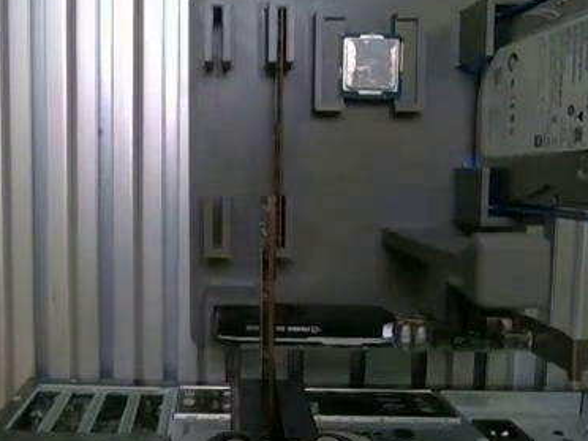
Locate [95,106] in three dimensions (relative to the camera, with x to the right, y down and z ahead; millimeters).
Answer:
(-118, -68, 363)

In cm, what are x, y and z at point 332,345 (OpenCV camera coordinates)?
(1.9, 6.2, 31.1)

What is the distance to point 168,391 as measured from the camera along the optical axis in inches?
14.41

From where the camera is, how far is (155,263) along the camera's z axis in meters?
0.38

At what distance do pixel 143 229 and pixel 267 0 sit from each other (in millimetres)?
154

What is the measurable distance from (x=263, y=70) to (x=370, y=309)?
0.490 feet

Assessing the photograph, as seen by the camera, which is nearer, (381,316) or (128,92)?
(381,316)

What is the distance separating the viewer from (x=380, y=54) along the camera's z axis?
364mm

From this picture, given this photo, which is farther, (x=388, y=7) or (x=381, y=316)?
(x=388, y=7)

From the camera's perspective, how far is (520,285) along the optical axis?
0.25 meters

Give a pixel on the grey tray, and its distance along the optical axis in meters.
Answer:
(346,192), 0.380 meters

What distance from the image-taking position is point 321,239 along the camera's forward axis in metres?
0.38

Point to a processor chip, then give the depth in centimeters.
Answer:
[373,65], 36.4 centimeters

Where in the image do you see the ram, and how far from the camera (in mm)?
(278, 141), 364 mm

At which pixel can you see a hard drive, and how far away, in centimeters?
(576, 95), 29.1 centimeters

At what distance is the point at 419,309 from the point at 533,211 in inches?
3.80

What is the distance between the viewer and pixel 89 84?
36.1 centimetres

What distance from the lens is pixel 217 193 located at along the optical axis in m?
0.37

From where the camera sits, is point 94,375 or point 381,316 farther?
point 94,375

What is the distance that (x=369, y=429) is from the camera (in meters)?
0.33

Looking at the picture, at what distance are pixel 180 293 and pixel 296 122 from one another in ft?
0.41
